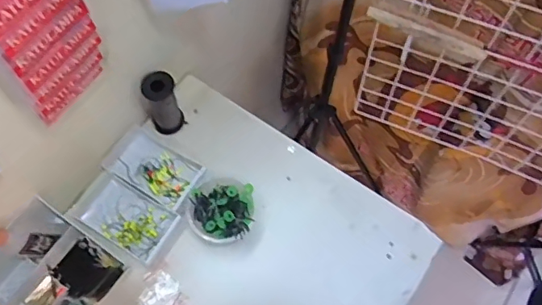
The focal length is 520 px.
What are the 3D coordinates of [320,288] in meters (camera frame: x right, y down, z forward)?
(0.073, 0.199, 0.766)

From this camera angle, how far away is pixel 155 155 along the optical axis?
0.82 meters

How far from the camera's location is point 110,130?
0.77 meters

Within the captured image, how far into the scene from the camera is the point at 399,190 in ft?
4.62

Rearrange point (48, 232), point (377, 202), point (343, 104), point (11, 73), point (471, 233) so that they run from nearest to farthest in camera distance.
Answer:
1. point (11, 73)
2. point (48, 232)
3. point (377, 202)
4. point (343, 104)
5. point (471, 233)

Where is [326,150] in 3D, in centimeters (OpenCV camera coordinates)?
(15.3, -0.6, 144.6)

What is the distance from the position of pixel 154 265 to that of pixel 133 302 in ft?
0.19

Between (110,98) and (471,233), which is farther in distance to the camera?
(471,233)

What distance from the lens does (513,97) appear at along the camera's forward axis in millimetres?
904

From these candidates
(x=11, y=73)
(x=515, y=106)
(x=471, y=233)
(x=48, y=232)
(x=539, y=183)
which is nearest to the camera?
(x=11, y=73)

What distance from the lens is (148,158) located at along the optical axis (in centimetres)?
81.8

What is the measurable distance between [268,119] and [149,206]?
862mm

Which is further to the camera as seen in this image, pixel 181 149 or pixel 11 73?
pixel 181 149

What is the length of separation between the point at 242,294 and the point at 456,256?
897 millimetres

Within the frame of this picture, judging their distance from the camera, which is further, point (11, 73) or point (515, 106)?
point (515, 106)

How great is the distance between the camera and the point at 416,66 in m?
0.93

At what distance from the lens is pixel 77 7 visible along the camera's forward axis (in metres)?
0.53

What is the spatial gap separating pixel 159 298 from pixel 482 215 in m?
0.90

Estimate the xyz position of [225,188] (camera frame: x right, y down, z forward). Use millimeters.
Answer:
(-67, 53, 770)

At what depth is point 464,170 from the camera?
1167mm

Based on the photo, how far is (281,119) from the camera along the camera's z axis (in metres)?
1.60

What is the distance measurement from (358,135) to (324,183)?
584 millimetres

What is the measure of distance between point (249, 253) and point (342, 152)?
0.70m
